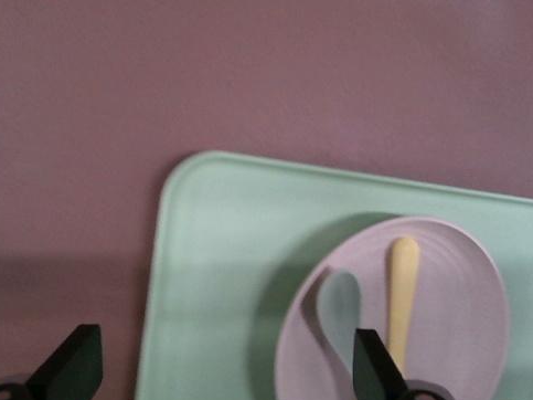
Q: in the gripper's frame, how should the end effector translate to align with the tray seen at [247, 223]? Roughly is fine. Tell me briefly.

Approximately 5 millimetres to the right and 29 millimetres up.

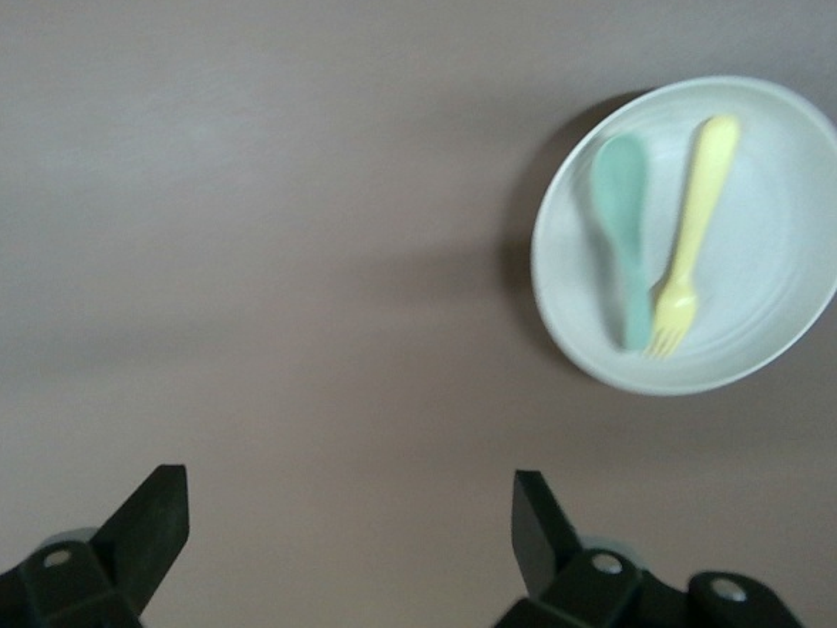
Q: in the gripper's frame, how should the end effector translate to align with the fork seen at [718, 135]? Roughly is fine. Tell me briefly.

Approximately 217 millimetres to the right and 143 millimetres up.

